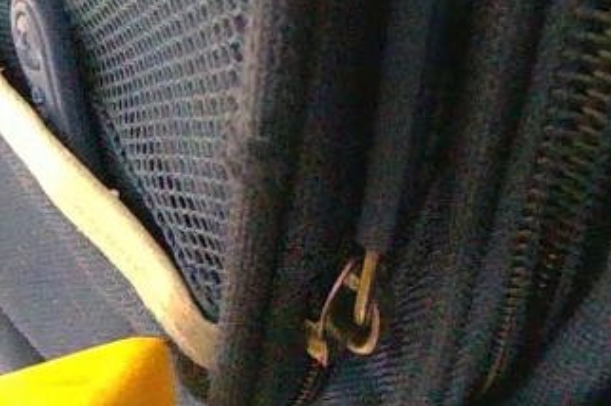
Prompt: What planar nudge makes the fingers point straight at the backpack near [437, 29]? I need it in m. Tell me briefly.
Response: Just 0.007 metres to the right and 0.045 metres up.

